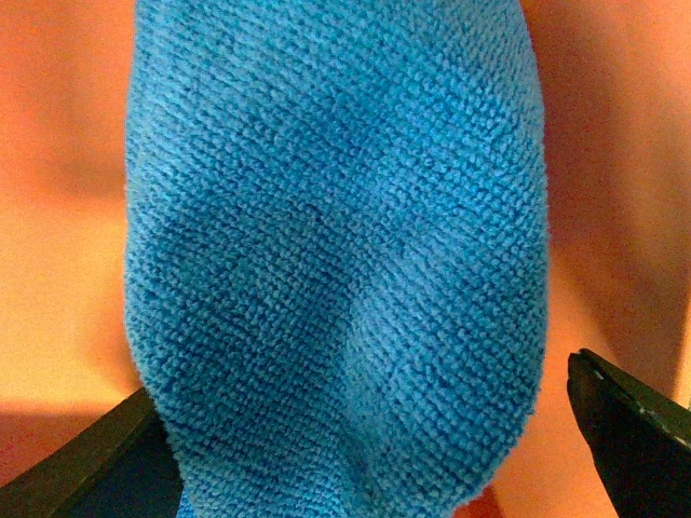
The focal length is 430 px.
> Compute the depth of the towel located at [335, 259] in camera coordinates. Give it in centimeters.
Roughly 7.9 cm from the viewpoint.
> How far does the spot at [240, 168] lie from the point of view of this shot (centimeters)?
It's 7.3 cm away.
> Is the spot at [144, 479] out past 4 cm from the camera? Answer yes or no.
yes
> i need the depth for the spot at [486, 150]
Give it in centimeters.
7.0 cm or so.
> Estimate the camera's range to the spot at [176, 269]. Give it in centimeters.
7.2 cm.
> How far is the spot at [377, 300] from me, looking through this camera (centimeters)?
That's 7.6 cm.
